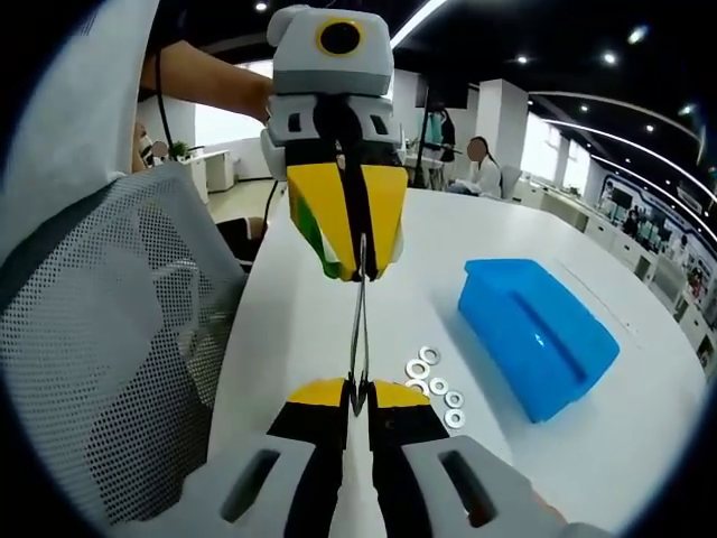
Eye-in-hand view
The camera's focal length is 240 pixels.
Q: Which is further off, point column 238, row 135 or point column 473, row 256?
A: point column 238, row 135
Q: At what distance from the camera does point column 220, row 353 appear, in millimetres? Leave out the unit.
A: 196
Q: which one is more distant point column 169, row 242 or point column 219, row 157
A: point column 219, row 157
Q: Which sits closer to the camera, point column 485, row 330 or point column 436, row 240, in this frame?
A: point column 485, row 330
Q: Judging from the image, how far is point column 485, row 330 from point column 169, row 242, in millimetres? Leave out the unit.
A: 312
